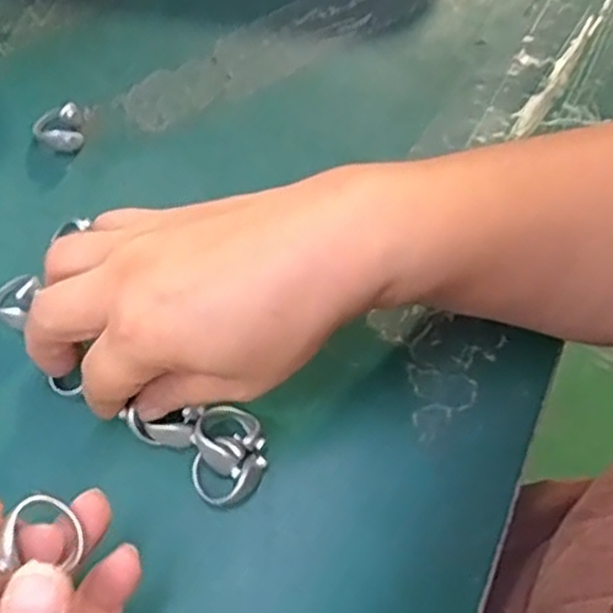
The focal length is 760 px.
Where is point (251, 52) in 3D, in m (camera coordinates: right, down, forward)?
(-0.030, -0.138, 0.408)

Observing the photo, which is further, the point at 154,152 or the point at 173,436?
the point at 154,152

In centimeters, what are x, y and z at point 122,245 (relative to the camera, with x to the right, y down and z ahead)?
(-6.6, -2.2, 26.9)

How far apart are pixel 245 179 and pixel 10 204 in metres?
0.115

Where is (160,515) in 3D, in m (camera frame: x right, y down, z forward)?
(-0.058, 0.083, 0.299)

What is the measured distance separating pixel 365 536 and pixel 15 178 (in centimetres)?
23.5

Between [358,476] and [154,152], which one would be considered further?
[154,152]

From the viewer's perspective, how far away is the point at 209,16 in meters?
0.415

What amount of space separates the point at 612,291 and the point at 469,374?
0.227 ft

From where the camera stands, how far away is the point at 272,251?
249 millimetres

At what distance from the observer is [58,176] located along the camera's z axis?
36.9cm

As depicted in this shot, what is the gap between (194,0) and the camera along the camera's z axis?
42.0cm

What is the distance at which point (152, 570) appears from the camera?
28.9 centimetres

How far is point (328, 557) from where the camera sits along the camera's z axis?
30.0 centimetres

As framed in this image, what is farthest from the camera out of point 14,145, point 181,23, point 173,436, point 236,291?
point 181,23

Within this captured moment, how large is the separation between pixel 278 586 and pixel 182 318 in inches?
4.62

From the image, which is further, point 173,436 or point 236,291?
point 173,436

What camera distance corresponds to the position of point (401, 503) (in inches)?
12.25

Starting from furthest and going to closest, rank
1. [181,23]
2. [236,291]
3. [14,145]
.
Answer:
[181,23] > [14,145] > [236,291]

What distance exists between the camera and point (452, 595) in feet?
0.977

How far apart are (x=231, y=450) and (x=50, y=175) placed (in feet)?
0.565

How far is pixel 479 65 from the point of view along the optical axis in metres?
0.412

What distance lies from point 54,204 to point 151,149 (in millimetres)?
56
